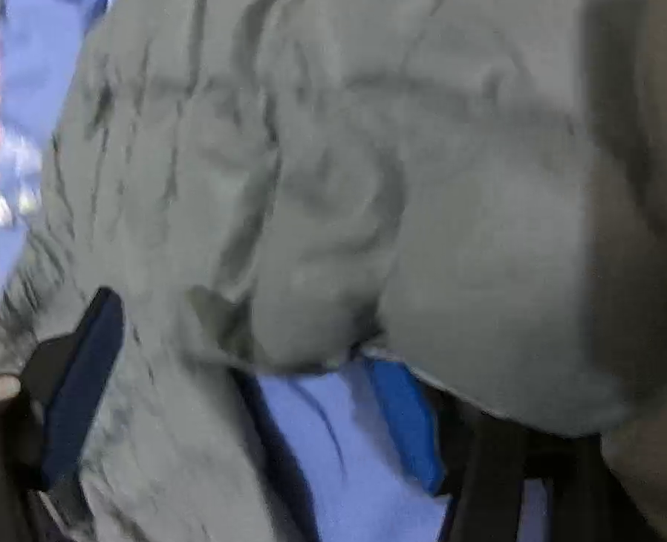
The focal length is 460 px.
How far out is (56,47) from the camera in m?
0.437

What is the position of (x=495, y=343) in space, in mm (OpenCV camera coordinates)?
(27, 13, 72)

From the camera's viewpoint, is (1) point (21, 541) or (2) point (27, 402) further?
(2) point (27, 402)

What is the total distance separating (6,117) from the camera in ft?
1.703

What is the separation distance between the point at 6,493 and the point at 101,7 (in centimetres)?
52.7

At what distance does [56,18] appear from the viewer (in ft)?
1.350

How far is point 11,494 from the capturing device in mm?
48

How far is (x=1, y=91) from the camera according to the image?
0.495 meters

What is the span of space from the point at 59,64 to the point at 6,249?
0.408 metres

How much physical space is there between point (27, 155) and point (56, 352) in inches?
25.17

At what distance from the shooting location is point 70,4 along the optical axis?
395 mm

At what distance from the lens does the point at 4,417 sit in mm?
62

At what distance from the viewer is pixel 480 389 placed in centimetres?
7.7

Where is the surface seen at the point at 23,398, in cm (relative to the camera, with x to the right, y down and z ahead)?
(-5.5, 2.6, 6.8)
